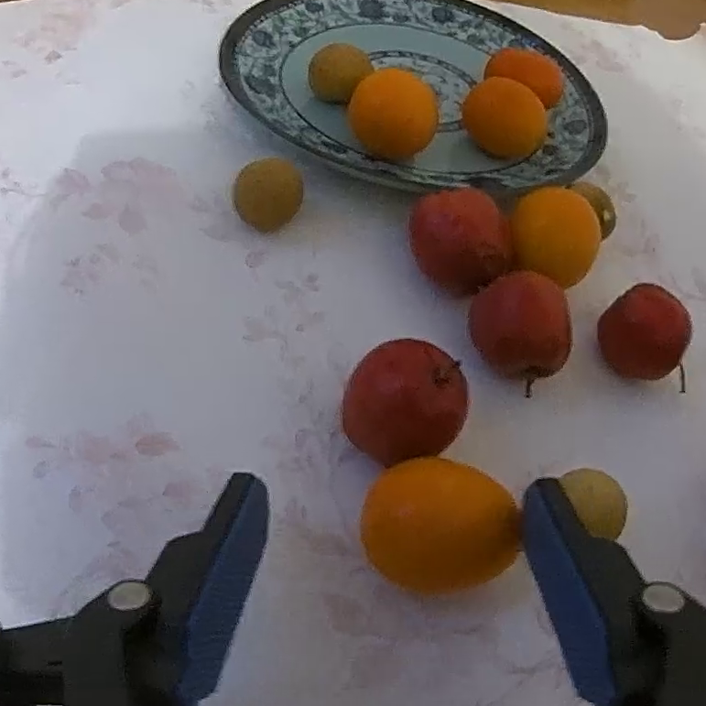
### If someone looked at this image through the back of the sheet, on which side of the oblong orange at x=439, y=524 would they see the small tan fruit at x=593, y=501, left or right?
left

### A sideways reach starts at the small tan fruit at x=593, y=501 and ends at the red apple at x=406, y=400. Which image direction is that, left or right?
left

